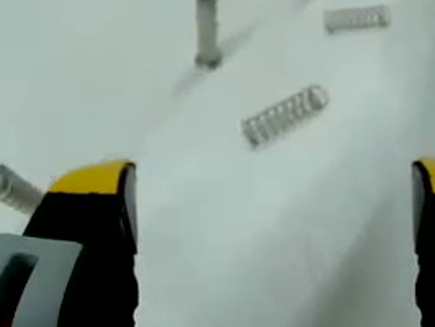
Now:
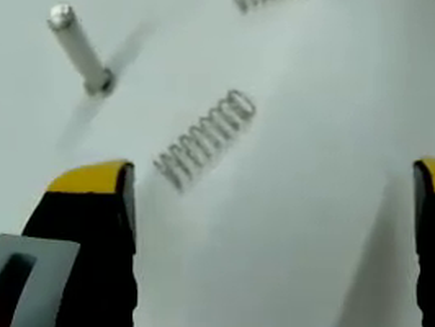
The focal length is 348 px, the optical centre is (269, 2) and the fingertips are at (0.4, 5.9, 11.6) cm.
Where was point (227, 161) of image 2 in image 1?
[297, 135]
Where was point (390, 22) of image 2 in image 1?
out of view
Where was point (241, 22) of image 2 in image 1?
[326, 41]
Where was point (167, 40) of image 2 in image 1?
[268, 40]
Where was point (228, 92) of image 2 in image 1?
[309, 86]
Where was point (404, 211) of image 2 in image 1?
[402, 212]
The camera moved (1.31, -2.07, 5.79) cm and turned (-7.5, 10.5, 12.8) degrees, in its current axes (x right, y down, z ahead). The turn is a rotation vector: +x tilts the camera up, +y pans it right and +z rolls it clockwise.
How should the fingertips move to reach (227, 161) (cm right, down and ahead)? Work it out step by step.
Same point in image 1: (297, 135)
Lens distortion: noticeable, but triangulation still works here
Without the rotation = (297, 135) rotated by (7.5, -10.5, -12.8) degrees = (256, 83)
Shift in y = 83 − 161 = -78 px
Pixels from centre = 83 − 2 = 81 px
Depth = (focal length × move down − pixels from centre × move ahead) ÷ shift = (348 × (-2.07) − 81 × 5.79) ÷ (-78) = (-720.36 − 468.99) ÷ (-78) = -1189.35 ÷ (-78) = 15.2 cm
Right of the camera ≈ -2.0 cm
Down from the camera ≈ 7.6 cm
Offset = (right, down, depth) − fingertips = (-2.0, 7.6, 15.2) − (0.4, 5.9, 11.6) = (-2.4, 1.7, 3.6) cm
Is that point where the fingertips would close? no
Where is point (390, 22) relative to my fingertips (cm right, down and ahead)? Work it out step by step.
Same point in image 1: out of view, so can't triangulate
Estimated depth ≈ 20.6 cm
Right of the camera ≈ 7.5 cm
Down from the camera ≈ 1.2 cm
Offset = (right, down, depth) − fingertips = (7.5, 1.2, 20.6) − (0.4, 5.9, 11.6) = (7.1, -4.7, 9.0) cm
Is that point where the fingertips would close? no
